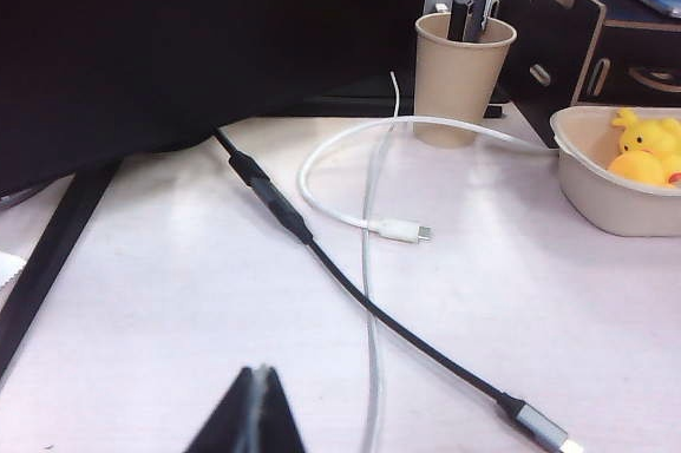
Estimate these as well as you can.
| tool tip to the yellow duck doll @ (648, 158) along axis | 24.7cm. |
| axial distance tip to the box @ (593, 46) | 32.5cm. |
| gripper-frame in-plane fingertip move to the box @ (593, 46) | Right by 21.0cm, then down by 3.1cm. |
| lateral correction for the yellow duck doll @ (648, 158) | Right. |
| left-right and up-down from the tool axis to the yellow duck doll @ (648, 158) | Right by 22.4cm, then down by 8.3cm. |
